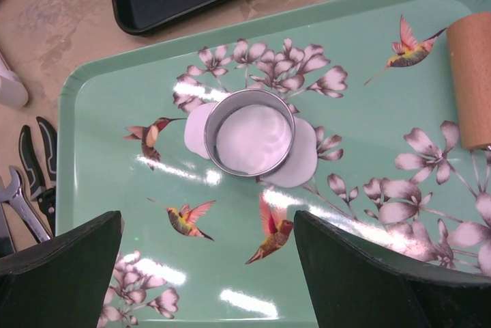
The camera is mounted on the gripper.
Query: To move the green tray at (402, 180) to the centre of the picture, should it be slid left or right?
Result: Left.
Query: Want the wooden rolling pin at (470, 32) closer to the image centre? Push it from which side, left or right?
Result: Right.
